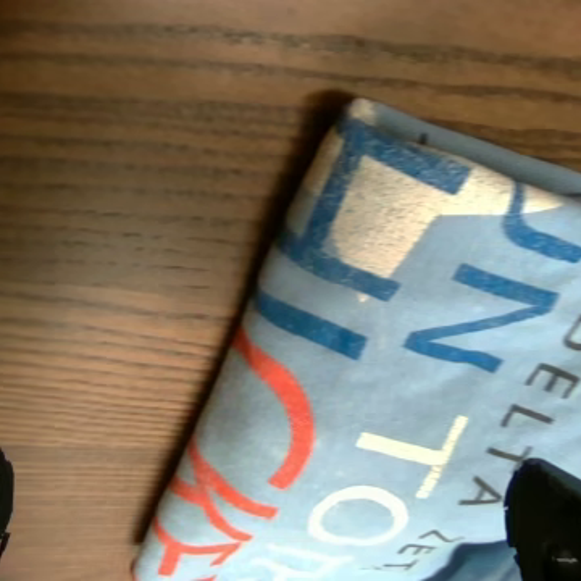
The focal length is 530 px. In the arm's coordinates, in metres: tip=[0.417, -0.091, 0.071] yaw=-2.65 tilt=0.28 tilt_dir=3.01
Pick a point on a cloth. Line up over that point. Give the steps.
Cloth: pixel (493, 321)
Going straight down, the gripper lands at: (202, 256)
Gap right in the picture ≈ 0.075 m
Gap up in the picture ≈ -0.008 m
Picture right, in the arm's axes = (cos(yaw), sin(yaw)) = (cos(-2.65), sin(-2.65)) = (-0.882, -0.472)
Picture up, in the arm's axes = (-sin(yaw), cos(yaw)) = (0.472, -0.882)
Move = gap right * picture right + gap up * picture up = 0.075 * (-0.882, -0.472) + (-0.008) * (0.472, -0.882) = (-0.070, -0.028) m
New position = tip + move = (0.417, -0.091) + (-0.070, -0.028) = (0.347, -0.119) m
Distance to move = sqrt((-0.070)^2 + (-0.028)^2) = 0.075 m
Already lined up (within 0.02 m)? 0.075 >= 0.02, so no
